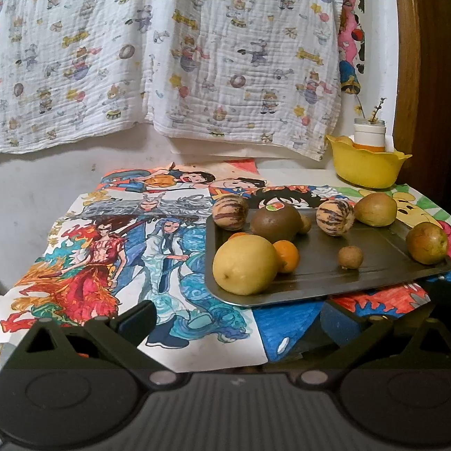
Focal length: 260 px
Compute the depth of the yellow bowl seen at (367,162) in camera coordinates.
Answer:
I'd estimate 49.8 cm.
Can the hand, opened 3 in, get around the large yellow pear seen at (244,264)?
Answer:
Yes.
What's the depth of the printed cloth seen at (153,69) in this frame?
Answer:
That's 42.8 cm.
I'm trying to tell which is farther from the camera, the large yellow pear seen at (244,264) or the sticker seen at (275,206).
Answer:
The more distant is the sticker.
